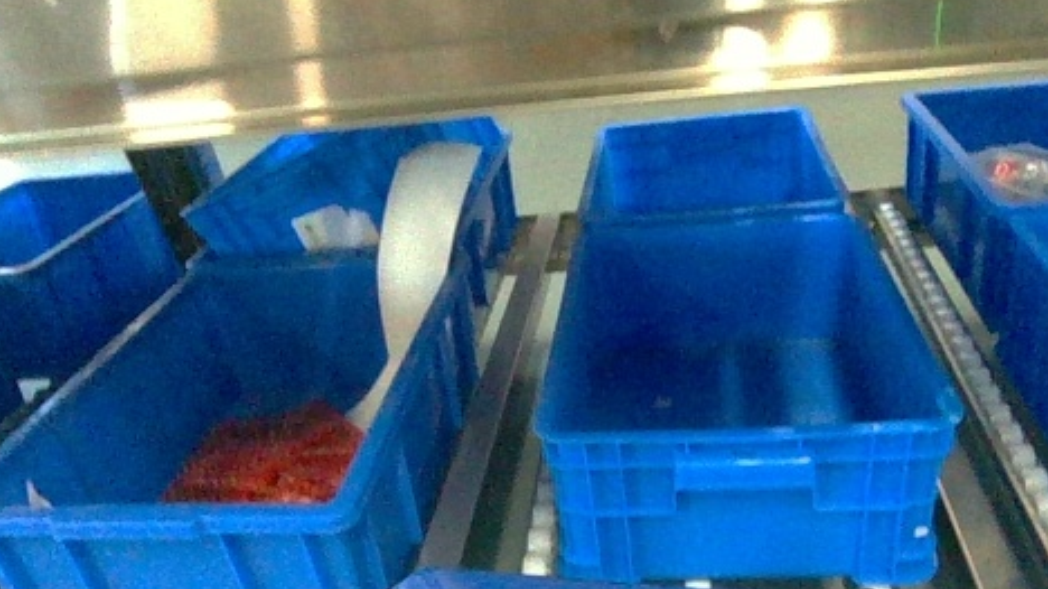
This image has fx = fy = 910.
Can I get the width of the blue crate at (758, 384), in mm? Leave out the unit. 320
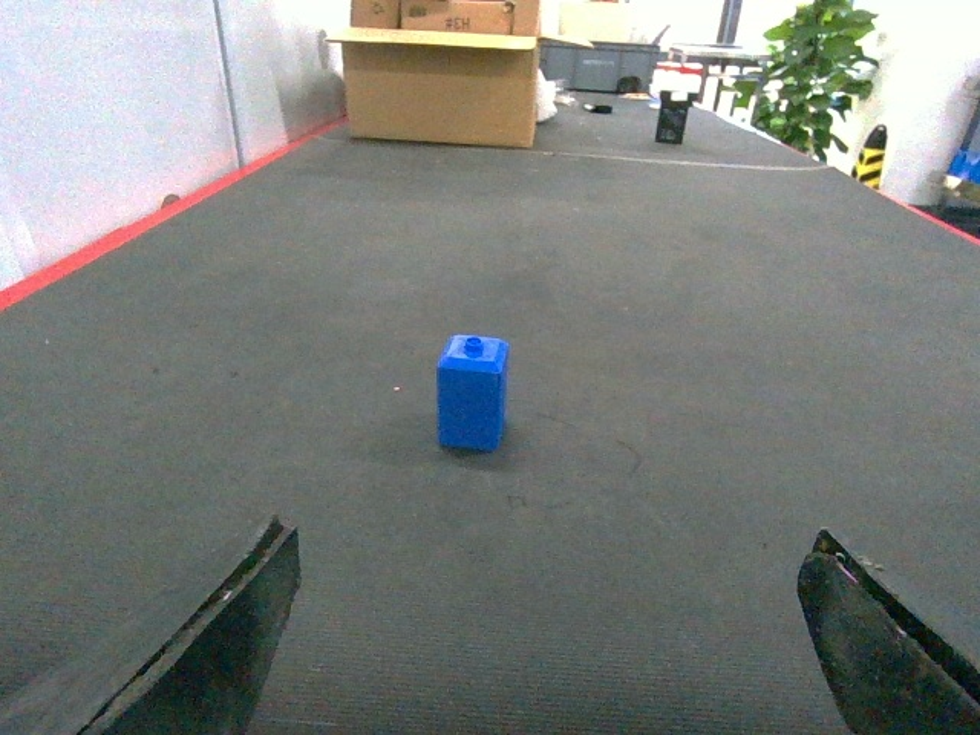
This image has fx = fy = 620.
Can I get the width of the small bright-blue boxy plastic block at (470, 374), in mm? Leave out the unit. 48
